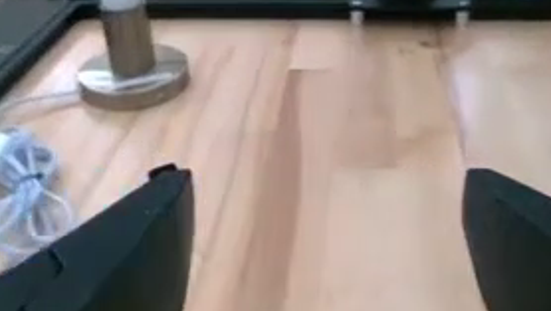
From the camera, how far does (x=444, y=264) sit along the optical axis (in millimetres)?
374

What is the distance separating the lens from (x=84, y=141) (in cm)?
50.4

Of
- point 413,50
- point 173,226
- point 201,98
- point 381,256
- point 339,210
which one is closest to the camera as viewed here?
point 173,226

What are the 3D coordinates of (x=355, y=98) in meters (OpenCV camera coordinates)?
(0.067, -0.049, 0.535)

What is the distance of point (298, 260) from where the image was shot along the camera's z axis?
0.384 m

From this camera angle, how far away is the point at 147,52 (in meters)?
0.550

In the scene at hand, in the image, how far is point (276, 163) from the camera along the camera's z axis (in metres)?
0.465

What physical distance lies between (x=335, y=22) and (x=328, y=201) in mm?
296

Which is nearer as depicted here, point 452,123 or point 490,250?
point 490,250

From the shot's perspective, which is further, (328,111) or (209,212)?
(328,111)

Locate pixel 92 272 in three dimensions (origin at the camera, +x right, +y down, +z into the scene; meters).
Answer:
(-0.020, 0.013, 0.071)

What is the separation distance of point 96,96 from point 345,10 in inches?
11.18

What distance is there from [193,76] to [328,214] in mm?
230

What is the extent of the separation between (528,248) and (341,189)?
1.152ft

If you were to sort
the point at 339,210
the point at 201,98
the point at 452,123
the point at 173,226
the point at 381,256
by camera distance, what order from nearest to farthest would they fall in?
1. the point at 173,226
2. the point at 381,256
3. the point at 339,210
4. the point at 452,123
5. the point at 201,98

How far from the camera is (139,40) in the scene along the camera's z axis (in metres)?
0.541

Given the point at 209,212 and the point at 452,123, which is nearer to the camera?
the point at 209,212

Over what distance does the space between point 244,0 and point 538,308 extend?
645mm

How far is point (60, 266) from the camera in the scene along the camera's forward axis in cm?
7.2

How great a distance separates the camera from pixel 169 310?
0.094m

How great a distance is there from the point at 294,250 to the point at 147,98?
216 mm

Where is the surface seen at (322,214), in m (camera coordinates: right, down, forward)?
(0.030, 0.037, 0.416)

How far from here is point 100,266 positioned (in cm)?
7.2
